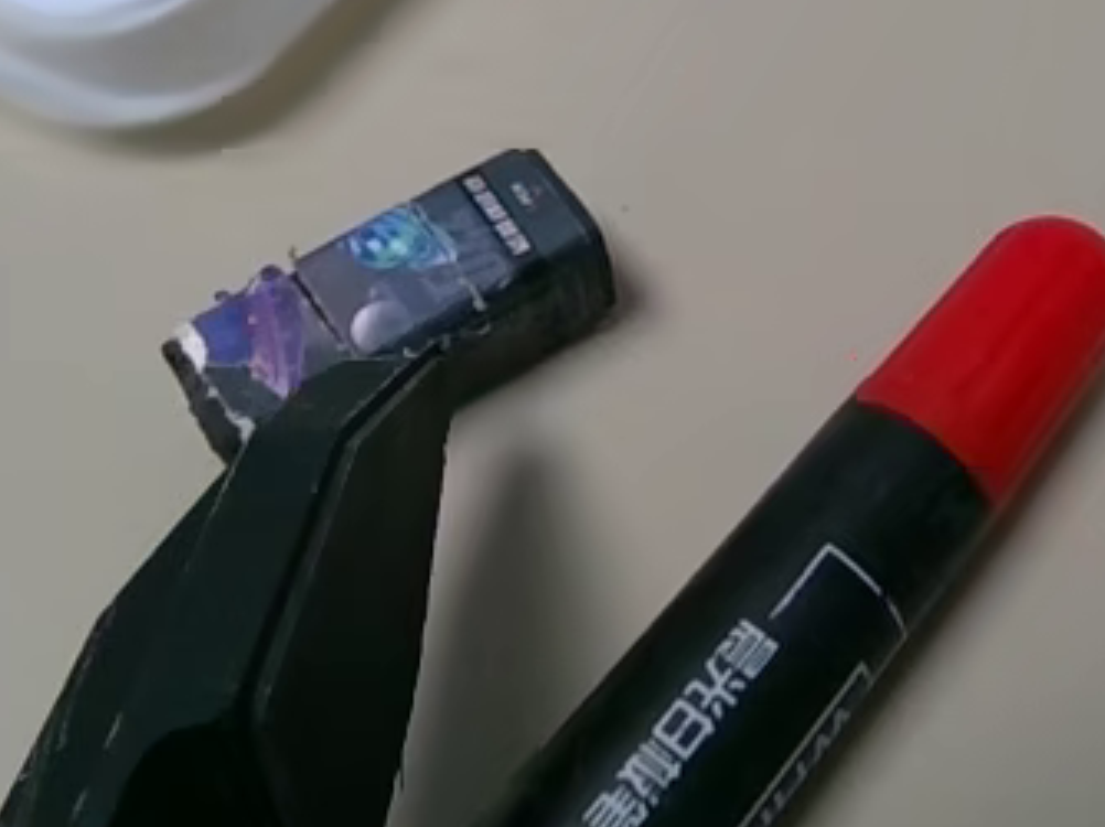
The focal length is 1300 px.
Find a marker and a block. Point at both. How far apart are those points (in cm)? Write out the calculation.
Marker: pixel (997, 345), depth ~ 12.2 cm
Block: pixel (388, 282), depth ~ 12.7 cm
Difference across the image ~ 5.9 cm
Depth difference = 12.7 - 12.2 = 0.5 cm
Distance = sqrt(difference across the image**2 + depth difference**2) = sqrt(5.9**2 + 0.5**2) = 5.9 cm
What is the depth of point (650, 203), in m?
0.145
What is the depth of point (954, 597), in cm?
12.0
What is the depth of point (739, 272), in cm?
14.0
